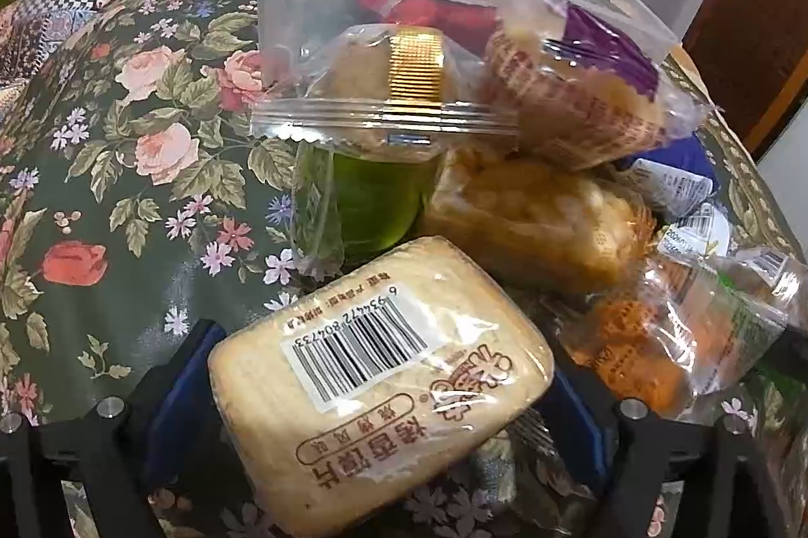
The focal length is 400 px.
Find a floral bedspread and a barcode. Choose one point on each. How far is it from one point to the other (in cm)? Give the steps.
Floral bedspread: at (124, 209), depth ≈ 14.5 cm
Barcode: at (385, 332), depth ≈ 8.9 cm
Difference across the image ≈ 11.1 cm
Depth difference = 14.5 - 8.9 = 5.6 cm
Straight-line distance = sqrt(difference across the image^2 + depth difference^2) = sqrt(11.1^2 + 5.6^2) = 12.4 cm
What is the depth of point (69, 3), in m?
0.547
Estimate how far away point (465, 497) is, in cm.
9.1
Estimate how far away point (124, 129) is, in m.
0.171
